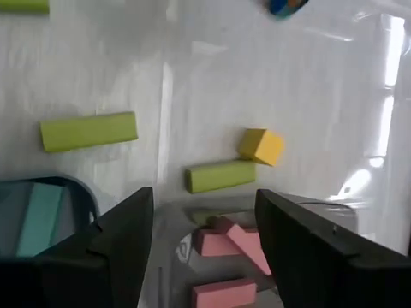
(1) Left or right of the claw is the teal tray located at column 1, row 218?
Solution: left
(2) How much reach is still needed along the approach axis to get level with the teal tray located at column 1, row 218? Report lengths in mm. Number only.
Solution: 94
